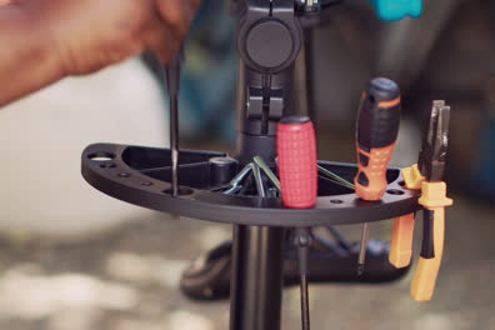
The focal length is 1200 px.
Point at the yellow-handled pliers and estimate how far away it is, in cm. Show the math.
Location: (430, 204)
Opposite edges: (415, 299), (440, 101)
Apparent size = sqrt((440 - 415)^2 + (299 - 101)^2) = 200 px
True size ≈ 18.3 cm
Depth = focal length * true size / apparent size = 1200 * 18.3 / 200 = 109.8 cm
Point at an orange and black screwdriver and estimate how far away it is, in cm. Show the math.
Location: (375, 143)
Opposite edges: (360, 273), (383, 78)
Apparent size = sqrt((383 - 360)^2 + (273 - 78)^2) = 196 px
True size ≈ 17.2 cm
Depth = focal length * true size / apparent size = 1200 * 17.2 / 196 = 105.3 cm
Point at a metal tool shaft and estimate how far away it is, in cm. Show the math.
Location: (174, 116)
Opposite edges: (174, 56), (175, 196)
Apparent size = sqrt((175 - 174)^2 + (196 - 56)^2) = 140 px
True size ≈ 11.3 cm
Depth = focal length * true size / apparent size = 1200 * 11.3 / 140 = 96.9 cm
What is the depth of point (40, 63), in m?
0.874
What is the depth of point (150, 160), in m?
1.283
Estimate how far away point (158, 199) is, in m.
1.070
